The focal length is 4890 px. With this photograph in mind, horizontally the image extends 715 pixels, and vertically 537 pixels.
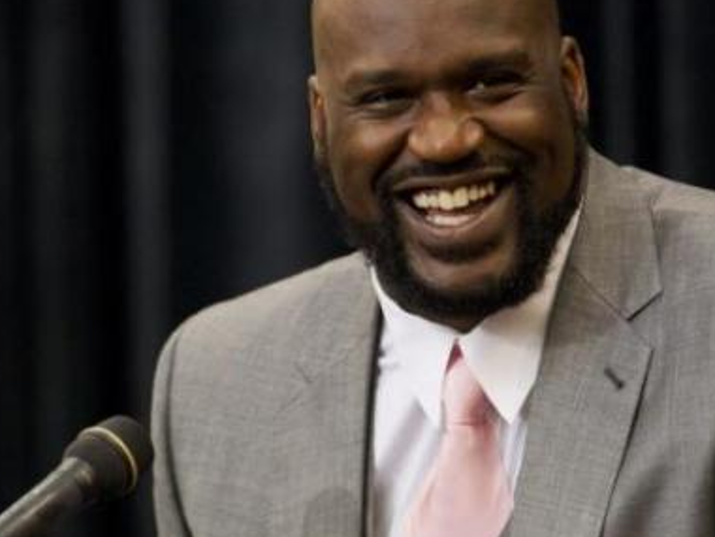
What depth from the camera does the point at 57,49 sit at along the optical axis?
8191 millimetres

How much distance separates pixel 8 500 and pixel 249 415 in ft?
7.14

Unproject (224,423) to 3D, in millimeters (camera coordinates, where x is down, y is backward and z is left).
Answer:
(195, -6188, 168)

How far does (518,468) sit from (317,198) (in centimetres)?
238

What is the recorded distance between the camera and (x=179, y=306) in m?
8.14

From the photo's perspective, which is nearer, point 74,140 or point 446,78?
point 446,78

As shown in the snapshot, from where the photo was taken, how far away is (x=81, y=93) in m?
8.21

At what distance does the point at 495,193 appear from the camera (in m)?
5.62

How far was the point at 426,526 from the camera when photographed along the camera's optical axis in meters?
5.66

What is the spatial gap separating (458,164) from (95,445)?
33.8 inches

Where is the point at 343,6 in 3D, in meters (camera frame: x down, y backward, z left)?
(-0.30, -5.67, 0.02)

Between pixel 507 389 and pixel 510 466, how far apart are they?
0.31 feet

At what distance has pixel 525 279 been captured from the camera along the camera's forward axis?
18.6 ft

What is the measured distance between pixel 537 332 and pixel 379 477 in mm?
276

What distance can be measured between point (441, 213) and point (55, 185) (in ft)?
8.59

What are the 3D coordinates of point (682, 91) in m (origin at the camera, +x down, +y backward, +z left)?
(-0.26, -7.28, -0.48)

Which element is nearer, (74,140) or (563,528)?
(563,528)

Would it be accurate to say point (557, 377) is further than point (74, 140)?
No

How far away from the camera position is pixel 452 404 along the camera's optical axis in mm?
5733

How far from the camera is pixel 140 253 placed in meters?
8.19

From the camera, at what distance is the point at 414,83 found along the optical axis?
5.57m
